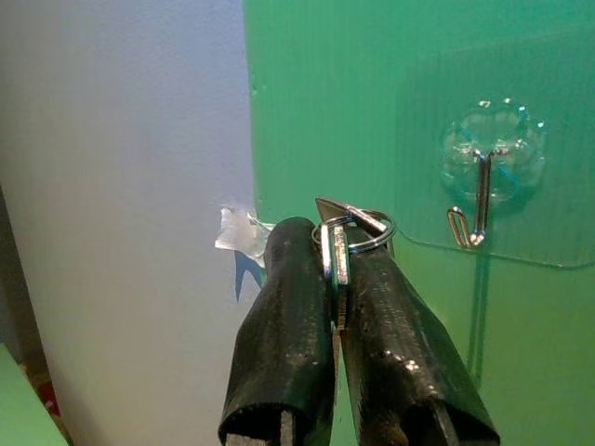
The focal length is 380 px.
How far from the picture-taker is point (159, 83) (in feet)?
0.812

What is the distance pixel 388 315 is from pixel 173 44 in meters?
0.222

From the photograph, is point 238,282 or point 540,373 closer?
point 540,373

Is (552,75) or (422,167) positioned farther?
(422,167)

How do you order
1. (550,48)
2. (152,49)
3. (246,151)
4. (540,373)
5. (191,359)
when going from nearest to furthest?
(550,48) → (540,373) → (246,151) → (152,49) → (191,359)

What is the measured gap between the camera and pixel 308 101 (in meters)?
0.157

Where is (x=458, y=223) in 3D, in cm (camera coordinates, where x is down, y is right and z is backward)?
(0.2, 5.3, -12.5)

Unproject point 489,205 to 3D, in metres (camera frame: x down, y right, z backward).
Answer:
(-0.004, 0.060, -0.117)

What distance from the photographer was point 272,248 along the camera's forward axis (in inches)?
3.64

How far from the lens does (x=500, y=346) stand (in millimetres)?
126

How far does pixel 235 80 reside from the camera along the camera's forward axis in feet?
0.633

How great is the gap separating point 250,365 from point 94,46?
0.336 meters

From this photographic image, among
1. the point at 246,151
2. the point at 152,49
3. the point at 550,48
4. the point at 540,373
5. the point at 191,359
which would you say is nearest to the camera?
the point at 550,48

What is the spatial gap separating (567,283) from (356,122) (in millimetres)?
85

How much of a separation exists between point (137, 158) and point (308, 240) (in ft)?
0.810

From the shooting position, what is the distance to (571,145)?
99 millimetres

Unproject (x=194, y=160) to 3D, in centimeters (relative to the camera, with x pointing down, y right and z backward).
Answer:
(-3.7, -6.5, -23.7)

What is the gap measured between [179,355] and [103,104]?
0.734 ft

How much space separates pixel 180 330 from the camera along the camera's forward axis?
31.1 cm

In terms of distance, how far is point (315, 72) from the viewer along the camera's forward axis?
0.151 meters

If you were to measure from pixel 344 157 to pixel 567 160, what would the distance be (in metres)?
0.073

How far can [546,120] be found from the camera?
10.1cm

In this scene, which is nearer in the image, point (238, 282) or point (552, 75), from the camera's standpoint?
point (552, 75)
